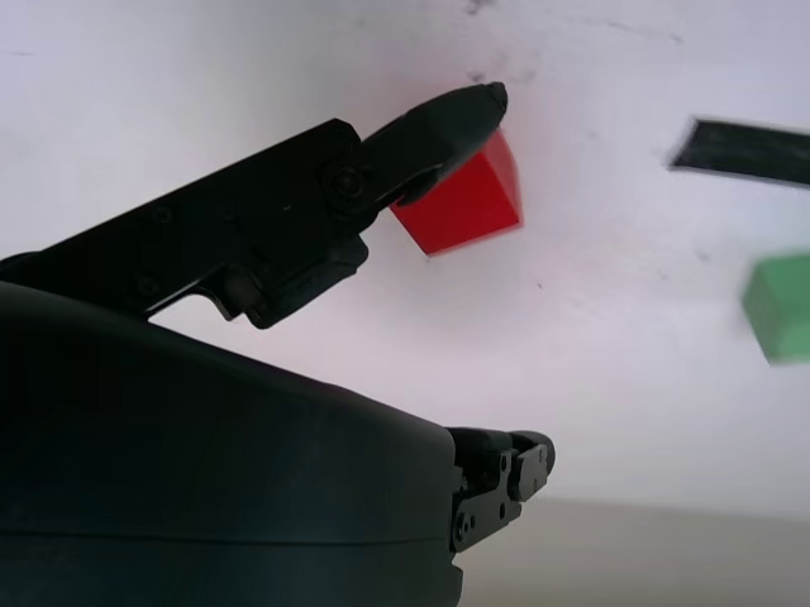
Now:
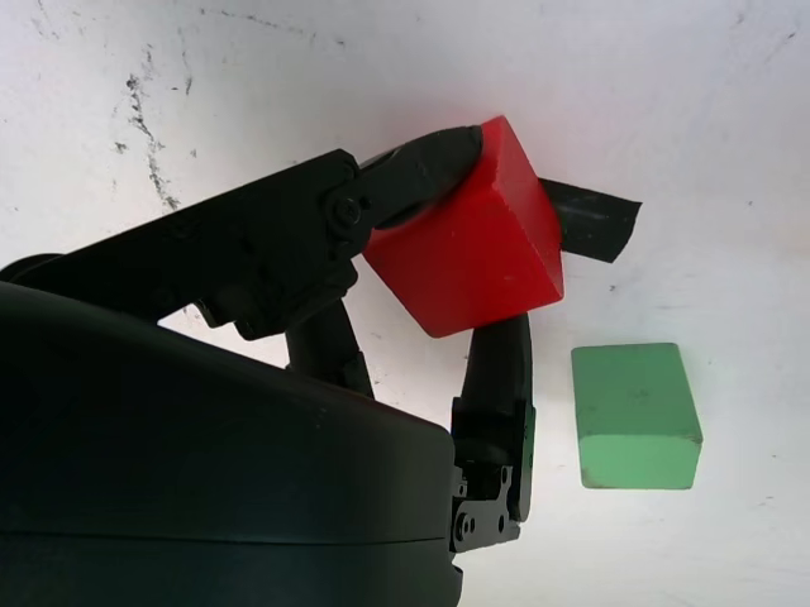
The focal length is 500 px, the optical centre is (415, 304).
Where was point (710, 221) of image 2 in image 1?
out of view
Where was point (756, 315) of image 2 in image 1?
out of view
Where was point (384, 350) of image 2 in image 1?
[610, 267]
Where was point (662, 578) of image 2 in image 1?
[766, 434]
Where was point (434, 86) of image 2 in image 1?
[745, 54]
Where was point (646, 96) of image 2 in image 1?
out of view
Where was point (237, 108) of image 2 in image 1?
[576, 79]
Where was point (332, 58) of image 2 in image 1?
[674, 37]
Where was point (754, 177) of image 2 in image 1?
out of view
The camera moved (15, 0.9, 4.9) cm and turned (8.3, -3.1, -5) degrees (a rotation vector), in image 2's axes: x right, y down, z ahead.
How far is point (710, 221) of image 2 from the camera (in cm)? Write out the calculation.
Match in image 1: out of view, so can't triangulate
Estimated depth ≈ 18.0 cm
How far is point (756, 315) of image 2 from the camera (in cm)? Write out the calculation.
Match in image 1: out of view, so can't triangulate
Estimated depth ≈ 20.5 cm
